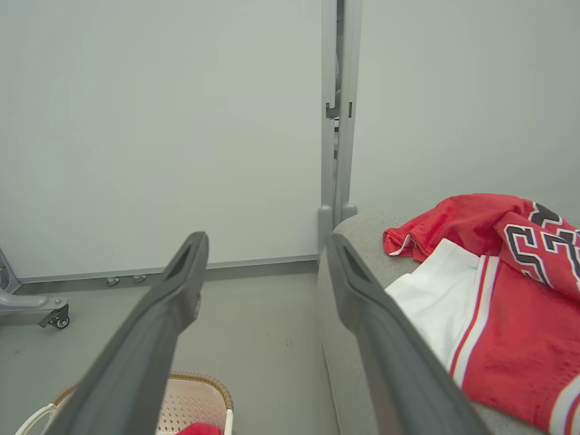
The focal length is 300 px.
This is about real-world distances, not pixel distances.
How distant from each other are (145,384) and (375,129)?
2.520 ft

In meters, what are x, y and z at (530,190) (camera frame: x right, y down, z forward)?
(0.649, -0.073, 0.859)

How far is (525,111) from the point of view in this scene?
766mm

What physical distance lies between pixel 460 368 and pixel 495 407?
0.032 metres

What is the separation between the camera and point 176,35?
60.6cm

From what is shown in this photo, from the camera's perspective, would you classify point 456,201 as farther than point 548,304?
Yes

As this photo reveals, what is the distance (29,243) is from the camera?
765 millimetres

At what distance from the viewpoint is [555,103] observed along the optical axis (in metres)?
0.765

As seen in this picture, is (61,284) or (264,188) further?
(61,284)

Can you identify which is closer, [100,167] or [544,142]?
[100,167]

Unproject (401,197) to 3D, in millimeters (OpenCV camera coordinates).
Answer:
(297, -53, 834)

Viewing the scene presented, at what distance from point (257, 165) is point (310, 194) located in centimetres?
16.3

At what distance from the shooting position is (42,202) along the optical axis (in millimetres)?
720

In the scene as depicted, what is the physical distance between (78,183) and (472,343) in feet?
2.812

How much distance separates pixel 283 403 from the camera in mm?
572

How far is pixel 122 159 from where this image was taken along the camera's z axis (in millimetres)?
701

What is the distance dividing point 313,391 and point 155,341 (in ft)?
2.030

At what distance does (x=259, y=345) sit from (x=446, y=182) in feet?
2.084

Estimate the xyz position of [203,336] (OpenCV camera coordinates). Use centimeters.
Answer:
(-21.3, 29.5, 71.6)

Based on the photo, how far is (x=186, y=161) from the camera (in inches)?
28.49

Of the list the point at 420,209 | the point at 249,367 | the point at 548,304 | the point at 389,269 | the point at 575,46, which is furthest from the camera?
the point at 575,46

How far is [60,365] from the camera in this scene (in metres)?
0.641

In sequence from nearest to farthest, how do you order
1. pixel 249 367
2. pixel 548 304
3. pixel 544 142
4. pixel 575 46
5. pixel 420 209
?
1. pixel 548 304
2. pixel 420 209
3. pixel 249 367
4. pixel 575 46
5. pixel 544 142
